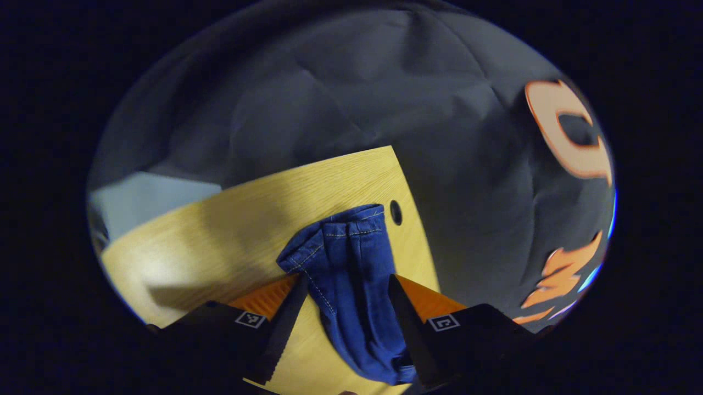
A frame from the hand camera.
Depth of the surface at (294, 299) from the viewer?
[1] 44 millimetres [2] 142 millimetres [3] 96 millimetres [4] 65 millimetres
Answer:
3
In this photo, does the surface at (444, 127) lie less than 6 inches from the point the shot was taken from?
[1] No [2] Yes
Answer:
1
